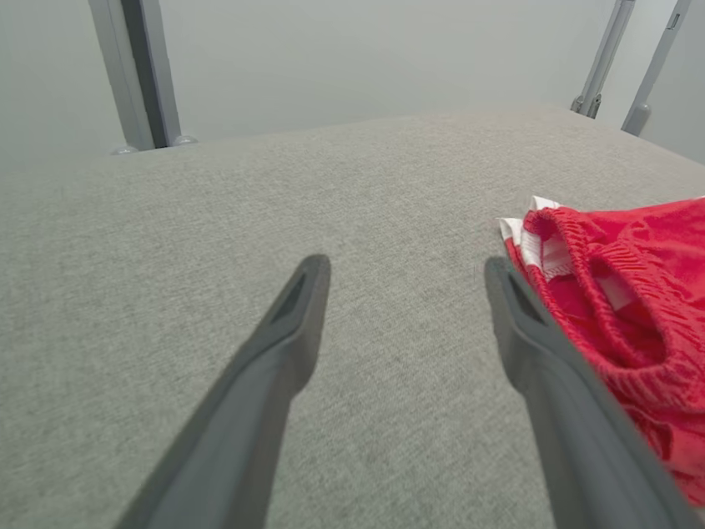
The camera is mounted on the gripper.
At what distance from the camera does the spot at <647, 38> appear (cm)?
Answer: 89.4
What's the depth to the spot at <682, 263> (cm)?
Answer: 16.9
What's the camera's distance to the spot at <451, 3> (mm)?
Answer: 669
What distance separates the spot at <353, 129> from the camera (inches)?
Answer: 13.6
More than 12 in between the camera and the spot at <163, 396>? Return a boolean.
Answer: false
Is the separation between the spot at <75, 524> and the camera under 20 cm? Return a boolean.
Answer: true
